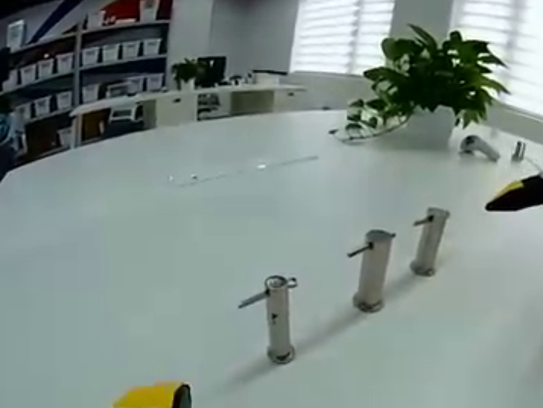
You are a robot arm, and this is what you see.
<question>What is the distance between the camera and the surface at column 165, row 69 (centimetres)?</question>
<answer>464 cm</answer>
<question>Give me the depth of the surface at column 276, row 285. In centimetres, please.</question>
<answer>18 cm</answer>
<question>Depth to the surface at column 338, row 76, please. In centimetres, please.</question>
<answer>339 cm</answer>
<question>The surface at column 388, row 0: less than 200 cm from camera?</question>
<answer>no</answer>
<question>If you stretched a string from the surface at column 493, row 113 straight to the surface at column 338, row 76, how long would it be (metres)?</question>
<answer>1.85 m</answer>
